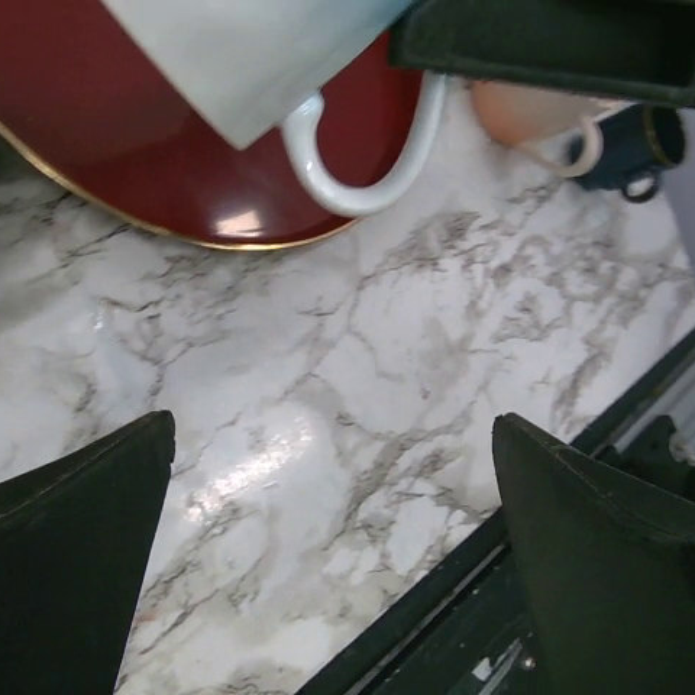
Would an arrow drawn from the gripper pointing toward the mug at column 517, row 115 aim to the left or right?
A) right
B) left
A

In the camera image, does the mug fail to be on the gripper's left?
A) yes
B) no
A

